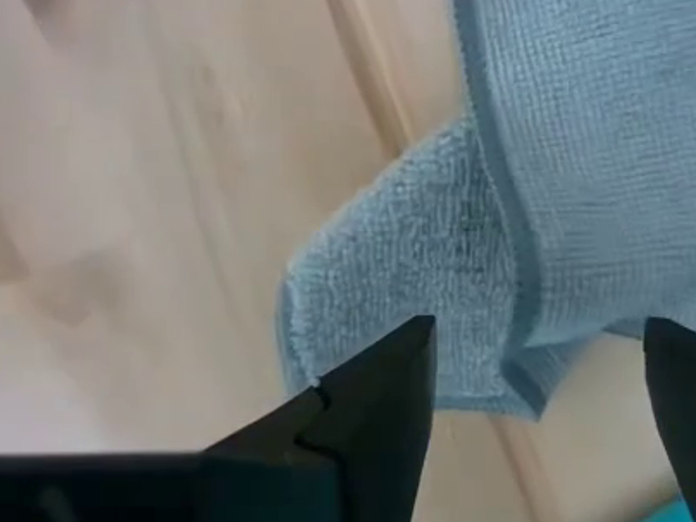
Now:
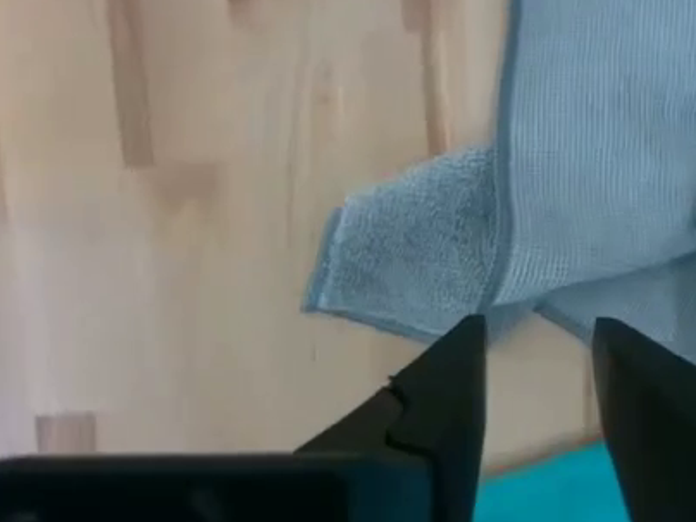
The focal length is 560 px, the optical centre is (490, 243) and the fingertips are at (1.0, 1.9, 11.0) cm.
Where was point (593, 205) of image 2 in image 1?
[644, 165]
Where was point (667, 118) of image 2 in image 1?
out of view
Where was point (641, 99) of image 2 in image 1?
out of view
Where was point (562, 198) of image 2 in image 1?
[595, 167]
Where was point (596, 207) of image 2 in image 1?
[650, 166]
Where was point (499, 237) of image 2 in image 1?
[516, 247]
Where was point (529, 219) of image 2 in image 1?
[553, 211]
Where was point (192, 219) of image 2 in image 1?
[100, 327]
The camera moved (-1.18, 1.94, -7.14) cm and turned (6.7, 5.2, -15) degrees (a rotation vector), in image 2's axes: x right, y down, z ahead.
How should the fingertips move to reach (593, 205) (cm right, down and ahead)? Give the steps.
Same point in image 1: (644, 165)
Lens distortion: small
Corrected for the turn = (644, 165) rotated by (-6.7, -5.2, 15) degrees = (596, 266)
Disparity in y = 266 - 205 = 61 px
Pixels from centre = 266 - 243 = 23 px
Depth = (focal length × move down - pixels from centre × move ahead) / disparity = (560 × 1.94 - 23 × (-7.14)) / 61 = (1086.4 - (-164.22)) / 61 = 1250.62 / 61 = 20.5 cm
Right of the camera = (x - centre x) × depth / focal length = (593 - 490) × 20.5 / 560 = 3.8 cm
Down from the camera = (y - centre y) × depth / focal length = (205 - 243) × 20.5 / 560 = -1.4 cm
Offset = (right, down, depth) - fingertips = (3.8, -1.4, 20.5) - (1.0, 1.9, 11.0) = (2.8, -3.3, 9.5) cm
Between the fingers? no
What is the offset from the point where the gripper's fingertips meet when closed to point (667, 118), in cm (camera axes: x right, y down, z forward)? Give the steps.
Same point in image 1: out of view, so can't triangulate
Depth by eye ≈ 21.8 cm
Right of the camera = (x - centre x) × depth / focal length = (667 - 490) × 21.8 / 560 = 6.9 cm
Down from the camera = (y - centre y) × depth / focal length = (118 - 243) × 21.8 / 560 = -4.9 cm
Offset = (right, down, depth) - fingertips = (6.9, -4.9, 21.8) - (1.0, 1.9, 11.0) = (5.9, -6.8, 10.8) cm
Between the fingers? no
